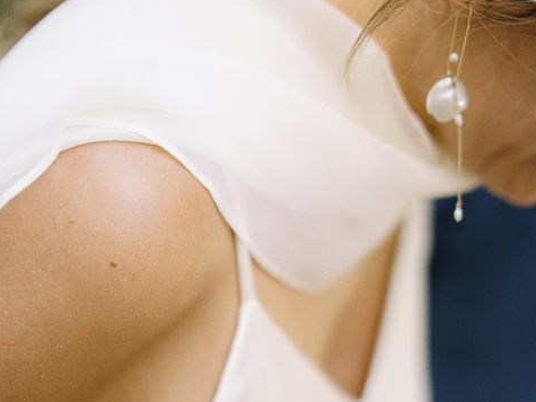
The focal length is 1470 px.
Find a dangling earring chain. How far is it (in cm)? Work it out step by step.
Position in the image: (458, 116)
Opposite edges: (458, 220), (469, 6)
Size in the image = sqrt((469 - 458)^2 + (220 - 6)^2) = 214 px
Physical size: about 8.4 cm
Distance from the camera = focal length * physical size / size in the image = 1470 * 8.4 / 214 = 57.7 cm
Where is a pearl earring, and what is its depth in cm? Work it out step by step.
Position in the image: (451, 101)
Opposite edges: (454, 22), (456, 220)
Size in the image = sqrt((456 - 454)^2 + (220 - 22)^2) = 198 px
Physical size: about 7.8 cm
Distance from the camera = focal length * physical size / size in the image = 1470 * 7.8 / 198 = 57.9 cm
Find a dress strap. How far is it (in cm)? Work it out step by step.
Position in the image: (245, 272)
Opposite edges: (237, 235), (248, 299)
Size in the image = sqrt((248 - 237)^2 + (299 - 235)^2) = 65 px
Physical size: about 2.5 cm
Distance from the camera = focal length * physical size / size in the image = 1470 * 2.5 / 65 = 56.5 cm
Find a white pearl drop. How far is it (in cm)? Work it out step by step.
Position in the image: (446, 99)
Opposite edges: (436, 119), (457, 80)
Size in the image = sqrt((457 - 436)^2 + (119 - 80)^2) = 44 px
Physical size: about 1.7 cm
Distance from the camera = focal length * physical size / size in the image = 1470 * 1.7 / 44 = 56.8 cm
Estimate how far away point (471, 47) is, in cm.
56.9
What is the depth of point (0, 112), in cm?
52.1
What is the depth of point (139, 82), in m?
0.523
